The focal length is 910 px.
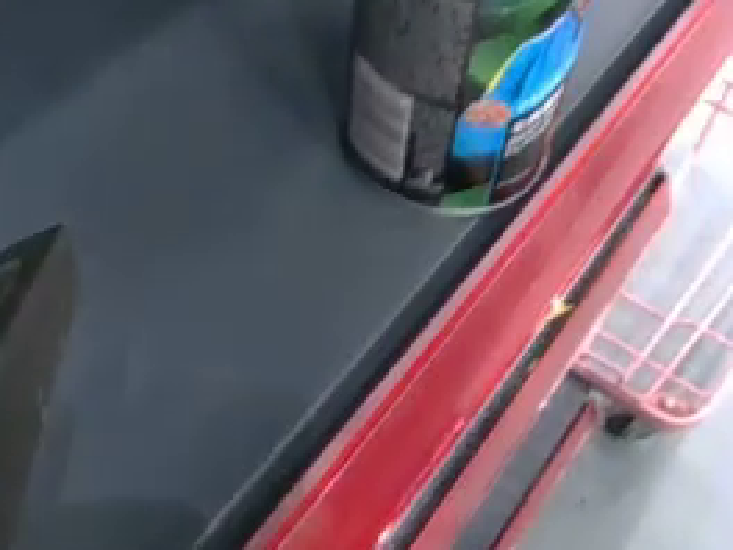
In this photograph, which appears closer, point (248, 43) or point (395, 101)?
point (395, 101)

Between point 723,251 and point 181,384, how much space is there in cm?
137.0

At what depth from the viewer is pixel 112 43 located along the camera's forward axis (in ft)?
1.059

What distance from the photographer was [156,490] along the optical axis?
9.17 inches

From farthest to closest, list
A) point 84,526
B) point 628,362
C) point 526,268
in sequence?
point 628,362
point 526,268
point 84,526

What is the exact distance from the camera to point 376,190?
296 mm

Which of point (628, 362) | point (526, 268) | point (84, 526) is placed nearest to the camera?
point (84, 526)

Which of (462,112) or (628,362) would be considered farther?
(628,362)

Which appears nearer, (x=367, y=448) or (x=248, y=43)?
(x=367, y=448)

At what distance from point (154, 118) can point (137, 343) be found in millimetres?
87

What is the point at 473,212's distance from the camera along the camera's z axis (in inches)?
11.49

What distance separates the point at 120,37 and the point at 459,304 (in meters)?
0.158

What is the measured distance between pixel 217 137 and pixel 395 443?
119 millimetres

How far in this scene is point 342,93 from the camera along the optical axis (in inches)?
12.56

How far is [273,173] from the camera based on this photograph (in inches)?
11.68

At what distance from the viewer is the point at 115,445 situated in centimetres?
23.9

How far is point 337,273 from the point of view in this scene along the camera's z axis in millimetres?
277

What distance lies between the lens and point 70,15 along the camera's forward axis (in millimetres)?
328

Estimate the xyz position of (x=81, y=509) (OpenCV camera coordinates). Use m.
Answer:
(-0.073, 0.060, 0.228)

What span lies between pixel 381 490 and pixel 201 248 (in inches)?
3.59

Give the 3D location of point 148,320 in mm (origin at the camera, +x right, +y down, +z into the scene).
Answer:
(-64, 13, 262)

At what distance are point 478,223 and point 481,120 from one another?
0.045 m

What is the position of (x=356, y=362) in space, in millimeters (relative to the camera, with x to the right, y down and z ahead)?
(-4, 25, 261)
